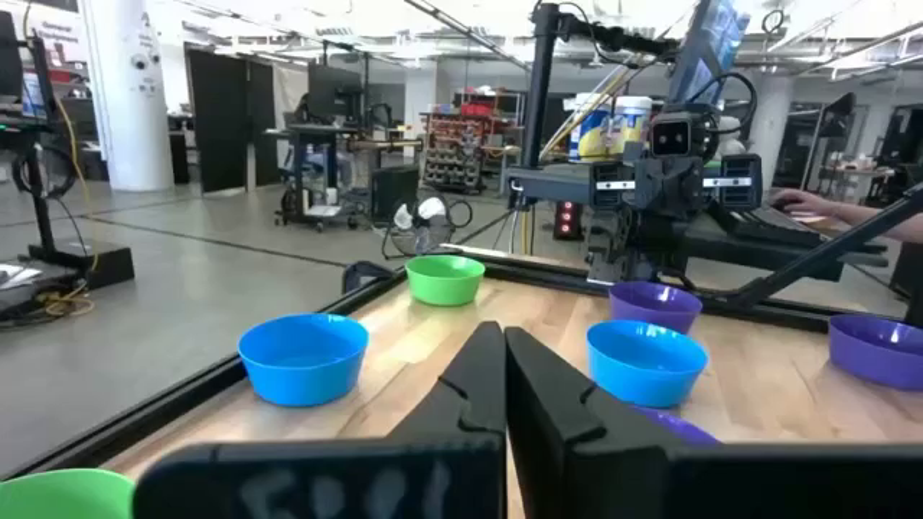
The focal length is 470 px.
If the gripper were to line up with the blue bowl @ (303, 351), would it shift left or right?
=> left
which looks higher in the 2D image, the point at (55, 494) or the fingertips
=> the fingertips
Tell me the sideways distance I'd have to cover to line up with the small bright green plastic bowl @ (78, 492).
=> left by 22.9 centimetres
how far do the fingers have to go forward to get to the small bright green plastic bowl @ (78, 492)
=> 10.4 centimetres
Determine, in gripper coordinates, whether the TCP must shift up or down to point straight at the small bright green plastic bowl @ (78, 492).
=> down
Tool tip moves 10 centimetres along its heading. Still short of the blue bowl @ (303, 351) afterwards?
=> yes
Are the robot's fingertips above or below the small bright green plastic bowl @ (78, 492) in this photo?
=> above
